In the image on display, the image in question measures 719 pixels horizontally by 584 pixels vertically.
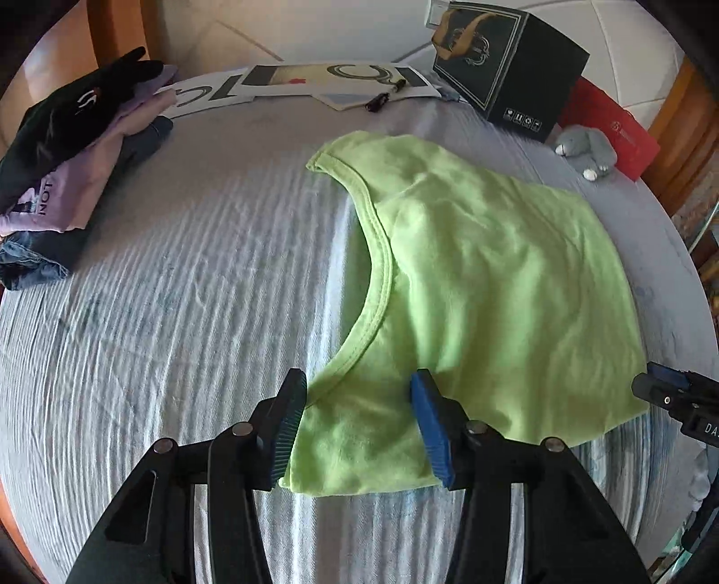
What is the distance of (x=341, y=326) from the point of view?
0.512ft

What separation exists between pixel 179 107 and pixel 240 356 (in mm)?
407

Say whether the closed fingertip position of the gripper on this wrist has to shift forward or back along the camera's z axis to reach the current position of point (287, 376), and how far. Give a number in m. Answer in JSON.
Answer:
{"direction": "back", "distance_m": 0.021}

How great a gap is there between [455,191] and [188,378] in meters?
0.21

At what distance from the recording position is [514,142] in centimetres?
28.3

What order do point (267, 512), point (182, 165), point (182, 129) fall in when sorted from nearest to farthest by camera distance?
point (267, 512)
point (182, 165)
point (182, 129)

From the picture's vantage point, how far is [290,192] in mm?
198

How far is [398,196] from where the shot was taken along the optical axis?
0.17m

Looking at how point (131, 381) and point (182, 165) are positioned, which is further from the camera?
point (182, 165)

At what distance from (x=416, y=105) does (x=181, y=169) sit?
11.61 inches

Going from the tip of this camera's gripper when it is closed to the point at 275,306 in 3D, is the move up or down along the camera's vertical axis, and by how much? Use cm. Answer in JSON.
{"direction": "up", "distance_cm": 3.5}

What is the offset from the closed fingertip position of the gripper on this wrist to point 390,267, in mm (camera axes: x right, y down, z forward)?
(18, -56, 17)

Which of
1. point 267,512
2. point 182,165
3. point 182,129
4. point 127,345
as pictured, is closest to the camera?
point 267,512

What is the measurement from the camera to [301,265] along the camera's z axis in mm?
171

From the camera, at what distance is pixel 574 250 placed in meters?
0.18

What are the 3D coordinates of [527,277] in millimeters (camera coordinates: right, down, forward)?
(102, -18, 144)

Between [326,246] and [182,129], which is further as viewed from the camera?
[182,129]

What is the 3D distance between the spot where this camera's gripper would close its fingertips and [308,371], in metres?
0.03

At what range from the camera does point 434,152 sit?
0.20 metres

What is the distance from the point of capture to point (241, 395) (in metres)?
0.14

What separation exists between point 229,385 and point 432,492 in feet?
0.41

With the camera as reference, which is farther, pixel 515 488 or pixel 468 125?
pixel 468 125

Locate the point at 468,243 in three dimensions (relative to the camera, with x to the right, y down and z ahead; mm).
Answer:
(64, -37, 148)

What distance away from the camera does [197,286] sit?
15.9 cm

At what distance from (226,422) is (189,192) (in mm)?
191

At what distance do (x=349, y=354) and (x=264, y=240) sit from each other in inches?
4.02

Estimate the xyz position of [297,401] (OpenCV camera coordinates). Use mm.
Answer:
(-24, 37, 103)
